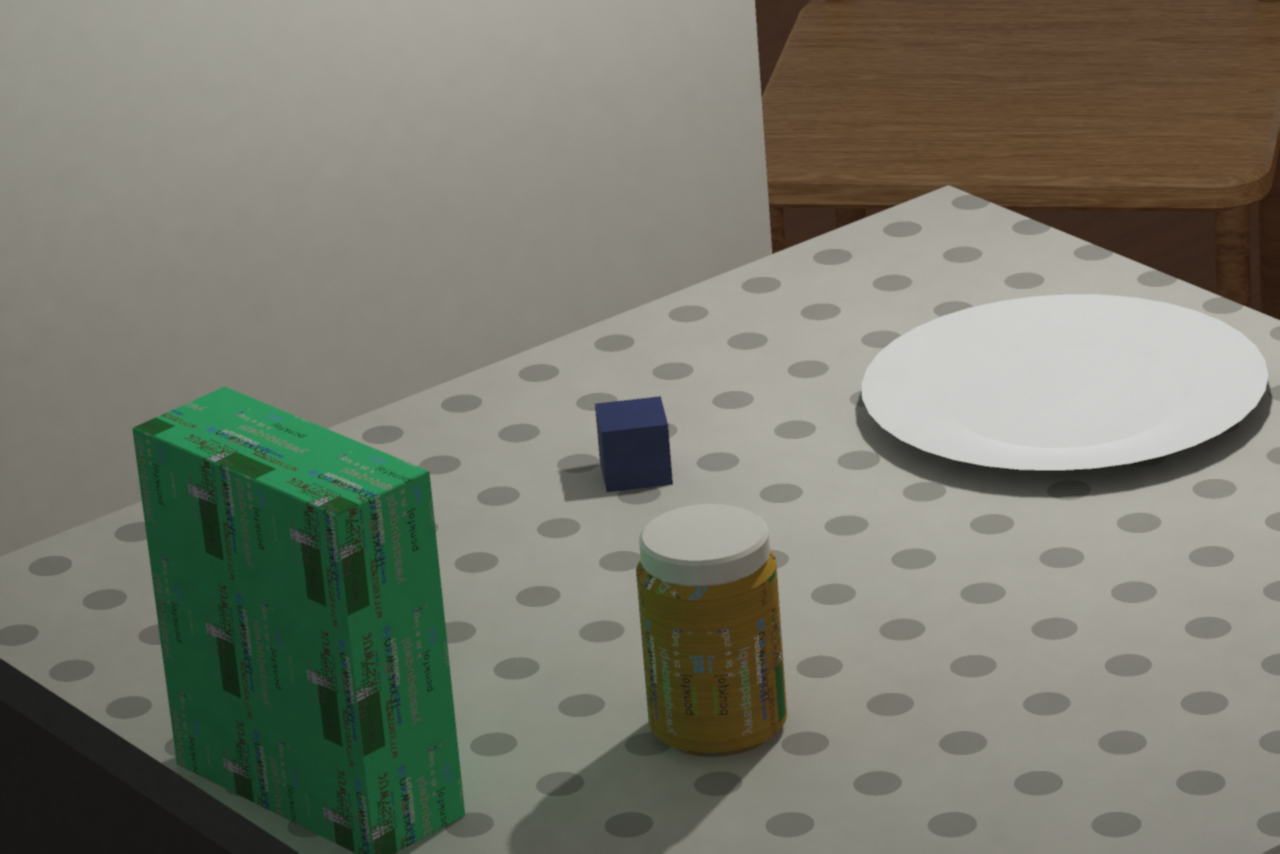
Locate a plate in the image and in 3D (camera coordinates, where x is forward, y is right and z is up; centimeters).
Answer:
(1064,382), at (290.8, 24.9, 2.6)

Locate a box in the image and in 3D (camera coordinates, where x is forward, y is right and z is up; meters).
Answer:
(301, 620), at (2.448, -0.167, -0.095)

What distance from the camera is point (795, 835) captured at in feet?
8.115

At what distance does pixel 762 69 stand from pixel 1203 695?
9.682 ft

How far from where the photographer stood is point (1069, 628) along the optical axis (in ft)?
8.679

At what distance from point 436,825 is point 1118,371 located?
611mm

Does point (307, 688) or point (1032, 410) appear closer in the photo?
point (307, 688)

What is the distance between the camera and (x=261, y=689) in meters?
2.497

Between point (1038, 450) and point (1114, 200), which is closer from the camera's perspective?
point (1038, 450)

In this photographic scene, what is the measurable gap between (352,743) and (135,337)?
0.688 m

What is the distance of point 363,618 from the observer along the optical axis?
242.5 centimetres

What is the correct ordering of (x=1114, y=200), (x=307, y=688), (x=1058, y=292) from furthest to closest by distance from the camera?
1. (x=1114, y=200)
2. (x=1058, y=292)
3. (x=307, y=688)

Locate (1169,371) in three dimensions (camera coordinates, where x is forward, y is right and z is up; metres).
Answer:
(2.910, 0.311, 0.033)

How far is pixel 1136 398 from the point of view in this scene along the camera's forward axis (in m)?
2.881

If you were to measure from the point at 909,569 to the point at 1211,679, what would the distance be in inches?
8.23

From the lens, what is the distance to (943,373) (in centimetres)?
292.3

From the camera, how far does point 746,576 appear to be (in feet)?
8.241

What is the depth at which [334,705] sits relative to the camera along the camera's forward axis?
245.4 cm

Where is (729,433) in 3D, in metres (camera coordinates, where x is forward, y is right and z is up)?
(2.889, 0.052, -0.004)
